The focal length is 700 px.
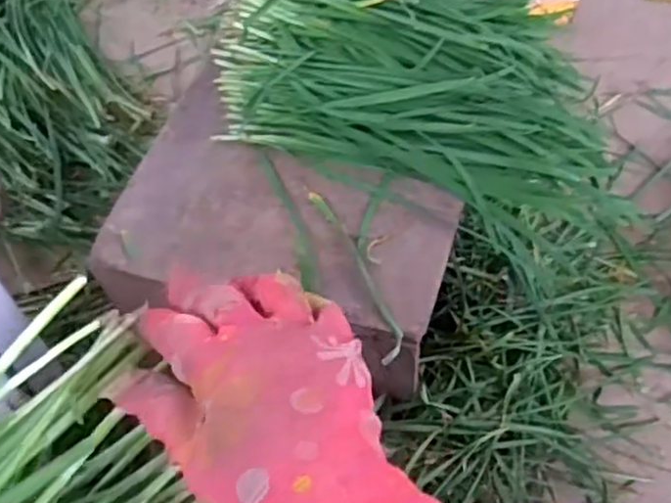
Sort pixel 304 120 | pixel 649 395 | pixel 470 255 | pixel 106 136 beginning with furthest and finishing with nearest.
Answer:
pixel 106 136
pixel 470 255
pixel 649 395
pixel 304 120

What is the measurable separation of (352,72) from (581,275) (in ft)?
1.160

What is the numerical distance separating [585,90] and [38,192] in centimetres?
62.8

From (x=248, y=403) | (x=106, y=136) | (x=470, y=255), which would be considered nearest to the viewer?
(x=248, y=403)

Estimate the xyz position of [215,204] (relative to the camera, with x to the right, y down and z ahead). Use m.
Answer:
(-0.105, -0.042, 0.616)

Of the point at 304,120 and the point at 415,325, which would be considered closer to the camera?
the point at 415,325

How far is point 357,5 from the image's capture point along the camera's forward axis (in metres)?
0.637

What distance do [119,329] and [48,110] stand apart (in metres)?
0.664

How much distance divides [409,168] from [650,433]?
37.1 centimetres

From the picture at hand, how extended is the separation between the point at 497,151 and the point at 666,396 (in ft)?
1.075

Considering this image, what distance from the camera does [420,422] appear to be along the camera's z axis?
61.9cm

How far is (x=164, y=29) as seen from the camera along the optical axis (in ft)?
3.492

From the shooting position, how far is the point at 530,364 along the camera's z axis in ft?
2.275

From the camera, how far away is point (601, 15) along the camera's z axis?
1020 mm

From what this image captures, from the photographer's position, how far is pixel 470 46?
2.023ft

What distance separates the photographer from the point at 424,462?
598 millimetres

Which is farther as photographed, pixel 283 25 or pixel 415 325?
pixel 283 25

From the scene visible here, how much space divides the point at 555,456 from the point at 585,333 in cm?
14.6

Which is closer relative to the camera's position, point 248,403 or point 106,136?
point 248,403

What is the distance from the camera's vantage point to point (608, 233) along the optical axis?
79.5 centimetres

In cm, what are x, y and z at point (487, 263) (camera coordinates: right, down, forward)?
(16.9, 1.4, 77.0)

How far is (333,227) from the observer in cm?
58.7

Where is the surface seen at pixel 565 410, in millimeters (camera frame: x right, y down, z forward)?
(234, 161, 697)
